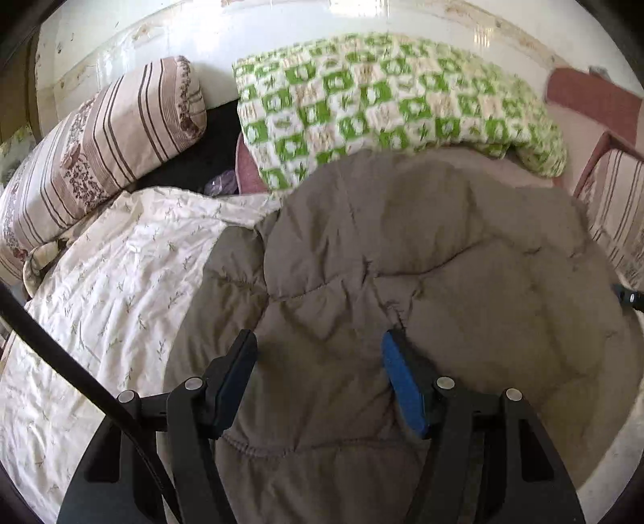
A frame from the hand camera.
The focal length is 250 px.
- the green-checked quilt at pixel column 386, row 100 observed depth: 28 cm
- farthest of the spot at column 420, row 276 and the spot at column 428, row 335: the spot at column 420, row 276
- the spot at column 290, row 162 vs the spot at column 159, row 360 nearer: the spot at column 159, row 360
